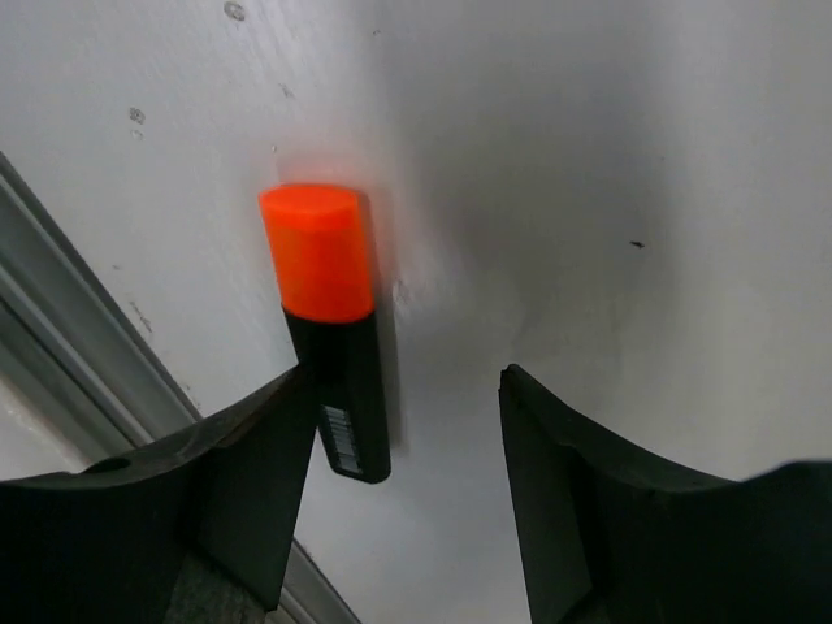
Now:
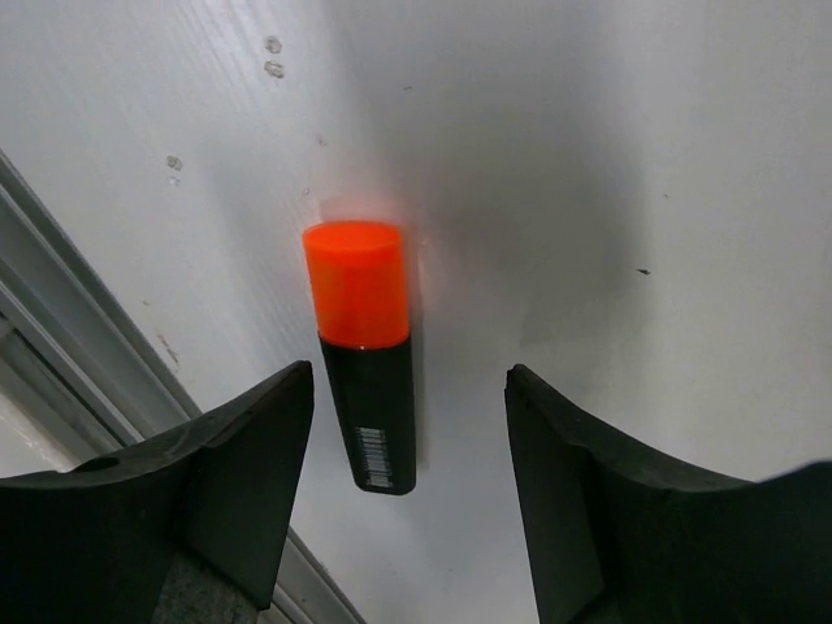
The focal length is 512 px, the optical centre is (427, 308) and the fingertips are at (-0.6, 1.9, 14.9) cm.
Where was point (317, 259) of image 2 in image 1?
[275, 222]
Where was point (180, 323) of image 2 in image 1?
[151, 289]
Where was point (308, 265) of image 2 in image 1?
[267, 229]
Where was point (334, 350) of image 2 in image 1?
[297, 322]
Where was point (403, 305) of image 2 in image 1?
[365, 277]
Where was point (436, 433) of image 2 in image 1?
[414, 420]
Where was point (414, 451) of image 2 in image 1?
[386, 437]
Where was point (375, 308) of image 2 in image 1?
[335, 279]
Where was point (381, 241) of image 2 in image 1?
[338, 204]
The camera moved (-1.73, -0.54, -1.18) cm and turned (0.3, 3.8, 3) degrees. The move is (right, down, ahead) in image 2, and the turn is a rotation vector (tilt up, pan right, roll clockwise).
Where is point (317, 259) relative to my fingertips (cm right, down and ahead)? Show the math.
Same point in image 1: (275, 222)
Lens distortion: small
Corrected for the turn = (275, 222) rotated by (-0.3, -3.8, -3) degrees = (233, 232)
Parallax in x = 233 - 317 = -84 px
Pixels from centre = 233 - 427 = -194 px
Depth = (focal length * move right - pixels from centre * move ahead) / parallax = (512 * (-1.73) - (-194) * (-1.18)) / (-84) = (-885.76 - 228.92) / (-84) = -1114.68 / (-84) = 13.3 cm
Right of the camera = (x - centre x) * depth / focal length = (317 - 427) * 13.3 / 512 = -2.9 cm
Down from the camera = (y - centre y) * depth / focal length = (259 - 308) * 13.3 / 512 = -1.3 cm
From the fingertips = (right, down, depth) - fingertips = (-2.9, -1.3, 13.3) - (-0.6, 1.9, 14.9) = (-2.3, -3.2, -1.6) cm
Between the fingers? no
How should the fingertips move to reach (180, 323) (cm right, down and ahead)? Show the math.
Same point in image 1: (151, 289)
Lens distortion: small
Corrected for the turn = (151, 289) rotated by (-0.3, -3.8, -3) degrees = (105, 307)
Parallax in x = 105 - 180 = -75 px
Pixels from centre = 105 - 427 = -322 px
Depth = (focal length * move right - pixels from centre * move ahead) / parallax = (512 * (-1.73) - (-322) * (-1.18)) / (-75) = (-885.76 - 379.96) / (-75) = -1265.72 / (-75) = 16.9 cm
Right of the camera = (x - centre x) * depth / focal length = (180 - 427) * 16.9 / 512 = -8.2 cm
Down from the camera = (y - centre y) * depth / focal length = (323 - 308) * 16.9 / 512 = 0.5 cm
From the fingertips = (right, down, depth) - fingertips = (-8.2, 0.5, 16.9) - (-0.6, 1.9, 14.9) = (-7.6, -1.4, 2.0) cm
Between the fingers? no
